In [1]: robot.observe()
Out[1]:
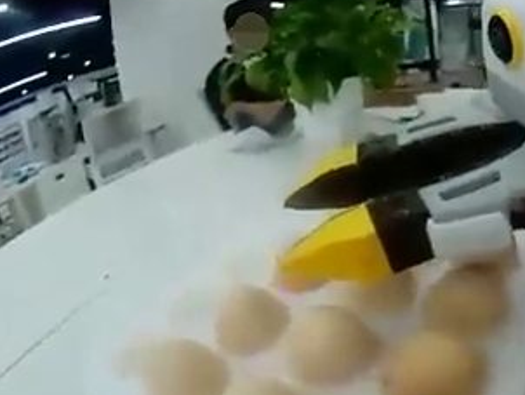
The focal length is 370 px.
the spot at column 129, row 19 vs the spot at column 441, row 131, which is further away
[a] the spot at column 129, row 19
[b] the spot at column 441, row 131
a
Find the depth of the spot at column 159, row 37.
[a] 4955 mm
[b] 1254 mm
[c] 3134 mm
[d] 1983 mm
c
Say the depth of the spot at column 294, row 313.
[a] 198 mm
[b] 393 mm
a
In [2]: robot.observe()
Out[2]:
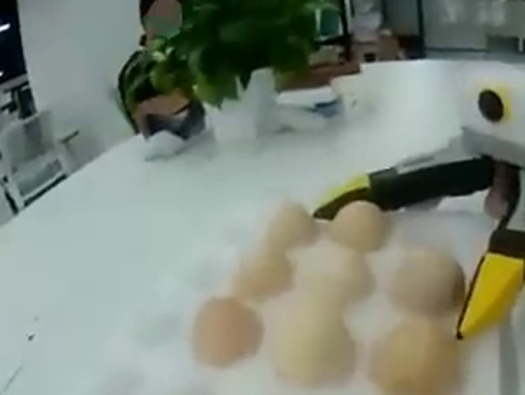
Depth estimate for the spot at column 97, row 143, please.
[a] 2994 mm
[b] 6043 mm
a
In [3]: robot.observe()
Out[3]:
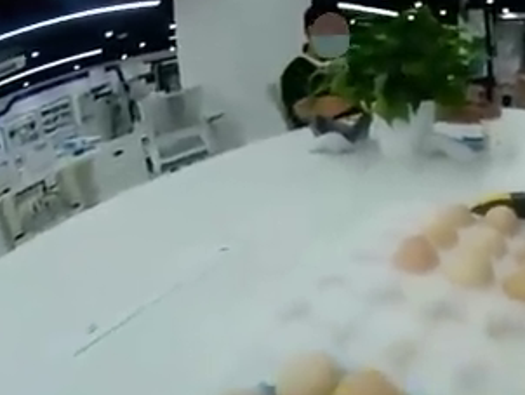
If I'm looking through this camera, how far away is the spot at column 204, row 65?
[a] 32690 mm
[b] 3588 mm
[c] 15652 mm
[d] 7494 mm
b
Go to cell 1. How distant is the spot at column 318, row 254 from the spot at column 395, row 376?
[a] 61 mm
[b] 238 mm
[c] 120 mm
a
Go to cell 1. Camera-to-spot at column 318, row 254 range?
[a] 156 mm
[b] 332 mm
a
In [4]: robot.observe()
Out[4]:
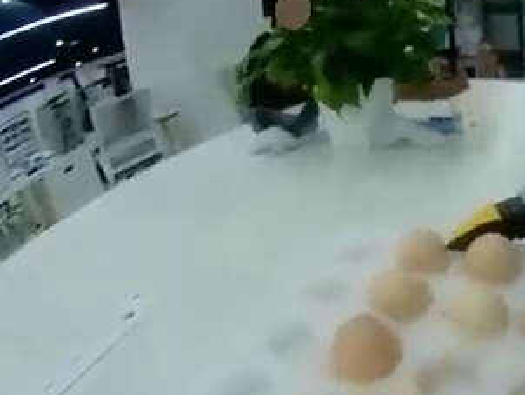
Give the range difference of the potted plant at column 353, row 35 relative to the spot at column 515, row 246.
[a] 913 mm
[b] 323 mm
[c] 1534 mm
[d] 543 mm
b
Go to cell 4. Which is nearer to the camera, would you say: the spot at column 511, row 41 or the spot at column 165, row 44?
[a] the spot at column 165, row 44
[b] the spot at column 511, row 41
a
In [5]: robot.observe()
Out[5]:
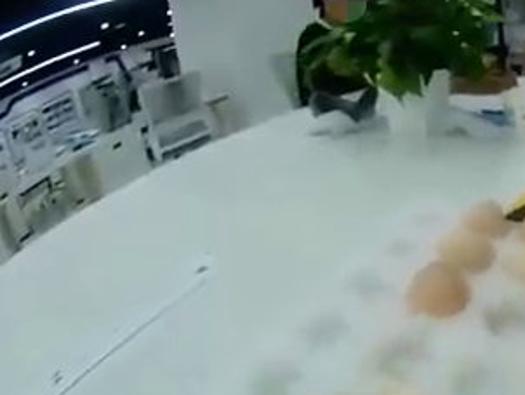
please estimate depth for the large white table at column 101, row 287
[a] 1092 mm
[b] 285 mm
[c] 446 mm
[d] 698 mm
c
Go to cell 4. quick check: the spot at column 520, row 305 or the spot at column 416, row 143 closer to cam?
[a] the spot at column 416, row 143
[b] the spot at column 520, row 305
b
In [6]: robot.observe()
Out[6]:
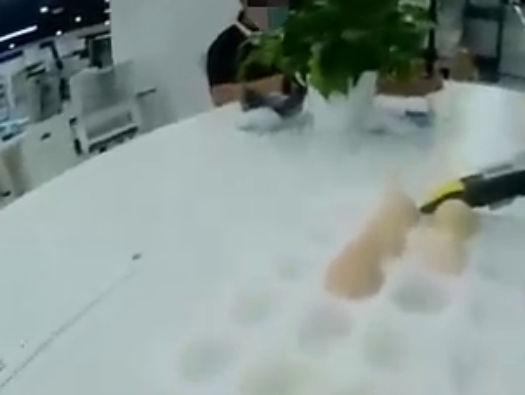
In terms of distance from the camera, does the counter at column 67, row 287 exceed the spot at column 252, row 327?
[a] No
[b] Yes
b
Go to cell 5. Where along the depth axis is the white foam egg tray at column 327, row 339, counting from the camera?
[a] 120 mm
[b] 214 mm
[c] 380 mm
b
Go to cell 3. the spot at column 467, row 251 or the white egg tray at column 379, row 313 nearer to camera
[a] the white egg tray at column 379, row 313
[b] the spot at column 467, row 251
a
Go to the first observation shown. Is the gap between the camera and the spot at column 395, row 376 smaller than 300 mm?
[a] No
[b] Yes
b
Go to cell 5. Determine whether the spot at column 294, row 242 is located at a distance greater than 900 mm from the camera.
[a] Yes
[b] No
b
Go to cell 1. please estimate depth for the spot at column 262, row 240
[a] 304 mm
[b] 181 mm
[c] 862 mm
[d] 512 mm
a
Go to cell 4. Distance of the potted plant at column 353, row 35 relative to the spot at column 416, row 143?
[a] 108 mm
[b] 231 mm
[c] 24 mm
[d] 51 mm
b
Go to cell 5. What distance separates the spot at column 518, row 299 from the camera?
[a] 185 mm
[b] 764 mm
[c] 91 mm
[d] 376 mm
a
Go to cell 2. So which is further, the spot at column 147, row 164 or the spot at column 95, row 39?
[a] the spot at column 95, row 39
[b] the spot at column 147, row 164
a
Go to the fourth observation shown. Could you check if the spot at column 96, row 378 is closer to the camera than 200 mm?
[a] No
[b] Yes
a
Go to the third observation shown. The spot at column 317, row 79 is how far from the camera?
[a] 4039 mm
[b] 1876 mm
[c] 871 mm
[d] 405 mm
c
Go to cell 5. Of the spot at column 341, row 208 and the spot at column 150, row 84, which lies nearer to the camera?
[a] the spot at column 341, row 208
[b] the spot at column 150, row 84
a
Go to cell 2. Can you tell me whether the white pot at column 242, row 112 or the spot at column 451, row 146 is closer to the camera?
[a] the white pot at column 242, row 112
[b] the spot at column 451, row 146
b
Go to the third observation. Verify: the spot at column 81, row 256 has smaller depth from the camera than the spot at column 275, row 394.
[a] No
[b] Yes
a
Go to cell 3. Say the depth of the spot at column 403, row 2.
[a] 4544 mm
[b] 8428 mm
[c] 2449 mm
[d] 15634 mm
a
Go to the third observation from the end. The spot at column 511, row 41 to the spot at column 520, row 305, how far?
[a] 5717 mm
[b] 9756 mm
a
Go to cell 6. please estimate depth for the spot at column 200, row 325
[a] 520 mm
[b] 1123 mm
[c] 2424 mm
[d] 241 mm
d
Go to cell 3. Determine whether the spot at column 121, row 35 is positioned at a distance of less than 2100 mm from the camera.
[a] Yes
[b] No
b
